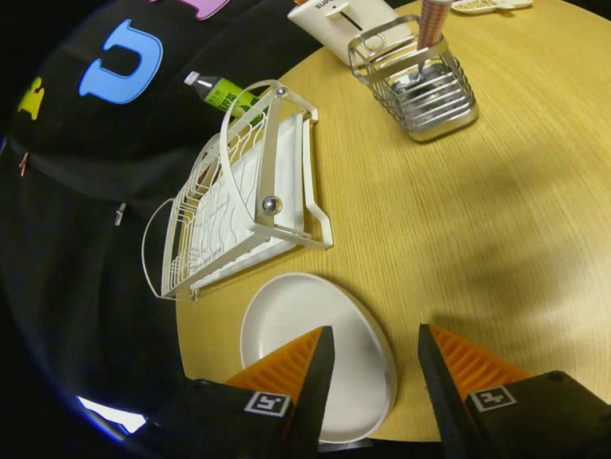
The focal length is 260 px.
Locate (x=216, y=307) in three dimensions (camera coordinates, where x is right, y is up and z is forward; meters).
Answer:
(-0.173, -0.159, 0.447)

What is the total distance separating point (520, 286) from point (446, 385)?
102 mm

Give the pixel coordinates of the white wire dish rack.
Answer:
[241, 193]

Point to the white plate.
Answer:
[305,329]

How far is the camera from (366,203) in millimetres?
243

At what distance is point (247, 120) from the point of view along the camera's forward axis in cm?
38.1

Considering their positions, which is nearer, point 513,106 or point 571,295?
point 571,295

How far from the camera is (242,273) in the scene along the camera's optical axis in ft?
1.27

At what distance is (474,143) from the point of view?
0.561 feet

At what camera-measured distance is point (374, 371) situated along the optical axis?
0.17 meters

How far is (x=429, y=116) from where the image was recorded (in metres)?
0.17

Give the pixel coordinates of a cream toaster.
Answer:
(341,13)

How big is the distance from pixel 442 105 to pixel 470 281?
6.06 inches

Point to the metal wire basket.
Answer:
[417,85]

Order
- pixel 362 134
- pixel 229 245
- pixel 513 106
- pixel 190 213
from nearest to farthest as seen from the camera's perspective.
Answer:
pixel 513 106, pixel 362 134, pixel 229 245, pixel 190 213

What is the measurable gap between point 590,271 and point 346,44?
398 millimetres

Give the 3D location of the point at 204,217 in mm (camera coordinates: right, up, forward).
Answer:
(-224, 28, 548)

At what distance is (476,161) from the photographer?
16.6 cm

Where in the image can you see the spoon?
[434, 15]

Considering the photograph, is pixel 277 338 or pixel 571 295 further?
pixel 277 338

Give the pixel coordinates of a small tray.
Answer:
[493, 0]

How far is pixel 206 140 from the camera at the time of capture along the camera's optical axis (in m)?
0.86

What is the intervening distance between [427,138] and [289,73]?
0.53 meters
